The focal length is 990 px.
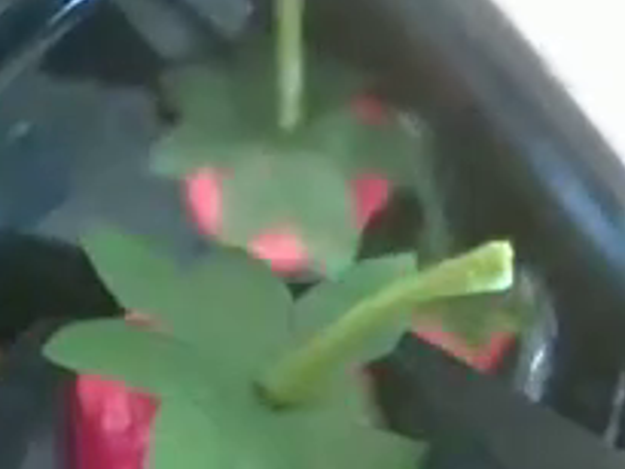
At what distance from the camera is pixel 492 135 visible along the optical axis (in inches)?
4.73

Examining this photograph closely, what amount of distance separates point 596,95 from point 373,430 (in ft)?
0.306

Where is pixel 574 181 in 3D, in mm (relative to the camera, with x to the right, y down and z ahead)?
(29, -6, 120)

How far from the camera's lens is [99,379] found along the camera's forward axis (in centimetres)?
8.7

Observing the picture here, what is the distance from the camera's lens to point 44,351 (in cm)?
8.9

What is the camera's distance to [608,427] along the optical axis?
5.90 inches

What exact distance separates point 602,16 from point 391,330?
8.6 centimetres

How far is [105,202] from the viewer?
17.2 centimetres

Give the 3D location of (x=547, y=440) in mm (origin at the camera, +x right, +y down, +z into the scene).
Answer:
(17, 15, 77)

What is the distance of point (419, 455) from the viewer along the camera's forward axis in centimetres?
8.8

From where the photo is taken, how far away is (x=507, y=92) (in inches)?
4.55

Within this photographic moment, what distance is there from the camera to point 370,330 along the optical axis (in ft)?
0.311

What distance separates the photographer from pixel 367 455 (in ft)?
0.297

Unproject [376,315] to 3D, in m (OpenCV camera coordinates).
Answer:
(0.006, 0.007, 0.095)
